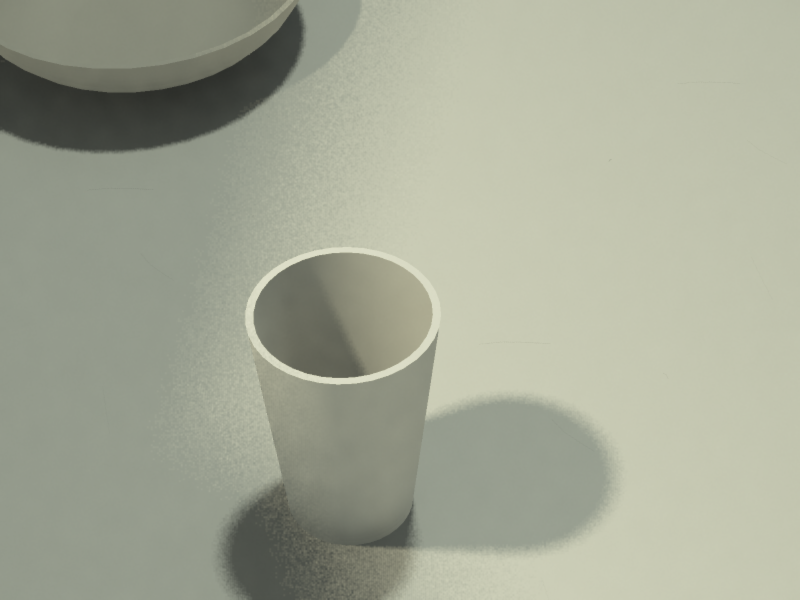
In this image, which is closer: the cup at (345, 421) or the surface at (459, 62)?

The cup at (345, 421).

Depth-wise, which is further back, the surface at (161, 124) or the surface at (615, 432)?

The surface at (161, 124).

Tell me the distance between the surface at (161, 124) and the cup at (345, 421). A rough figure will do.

30 cm.

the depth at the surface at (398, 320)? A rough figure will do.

77 cm.

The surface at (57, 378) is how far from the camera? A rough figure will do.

85 cm.

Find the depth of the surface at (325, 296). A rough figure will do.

77 cm.

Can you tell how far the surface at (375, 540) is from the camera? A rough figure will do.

79 cm.

